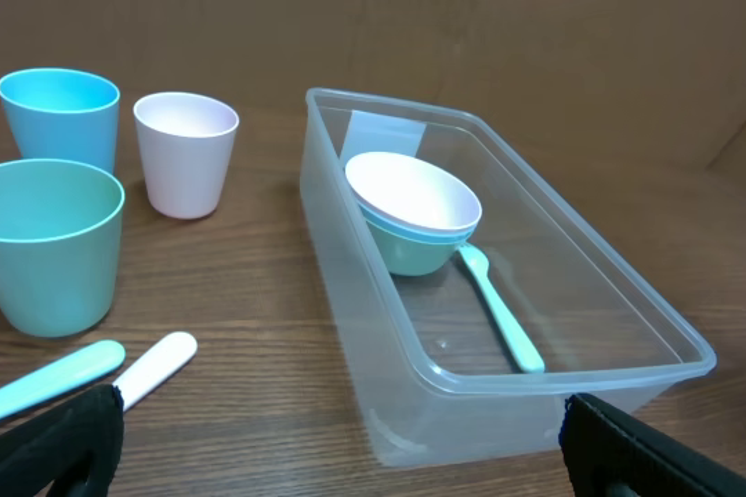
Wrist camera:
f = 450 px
Prompt: How far is the fingertip position from the white cup, in inches?
Response: 13.2

Prompt: my fingertips and the container at [456, 409], less than 2.1 inches apart?
Response: No

